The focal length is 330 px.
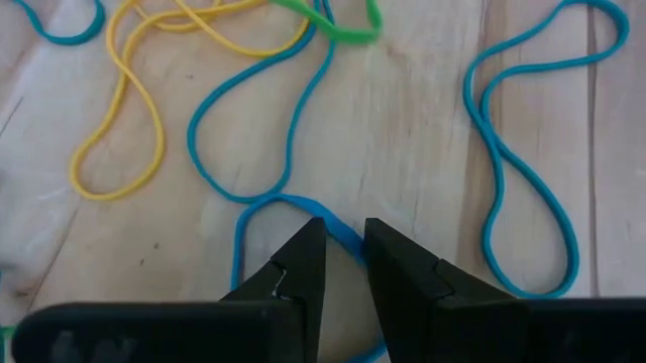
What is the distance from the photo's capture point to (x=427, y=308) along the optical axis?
63 mm

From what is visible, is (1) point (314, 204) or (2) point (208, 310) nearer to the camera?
(2) point (208, 310)

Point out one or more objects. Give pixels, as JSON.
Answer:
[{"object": "blue rubber band", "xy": [283, 198]}]

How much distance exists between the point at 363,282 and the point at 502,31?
11.6 centimetres

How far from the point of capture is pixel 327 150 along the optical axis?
119 millimetres

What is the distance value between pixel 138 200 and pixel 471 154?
119mm

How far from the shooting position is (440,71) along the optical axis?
0.423 ft

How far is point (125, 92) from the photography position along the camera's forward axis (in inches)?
4.99

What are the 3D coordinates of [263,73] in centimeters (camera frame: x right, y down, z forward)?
(-2.2, -4.2, 12.9)

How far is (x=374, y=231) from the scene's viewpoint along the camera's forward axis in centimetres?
9.6

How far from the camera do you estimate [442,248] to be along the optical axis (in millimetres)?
109

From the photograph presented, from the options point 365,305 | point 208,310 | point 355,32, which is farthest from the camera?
point 355,32

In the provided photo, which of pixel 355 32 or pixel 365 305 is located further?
pixel 355 32

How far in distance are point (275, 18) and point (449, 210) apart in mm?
103

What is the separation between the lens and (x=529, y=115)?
4.85 inches

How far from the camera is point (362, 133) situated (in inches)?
4.77

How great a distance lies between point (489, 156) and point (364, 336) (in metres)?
0.08

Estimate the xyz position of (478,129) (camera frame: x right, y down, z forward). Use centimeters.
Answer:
(5.8, -1.8, 12.1)
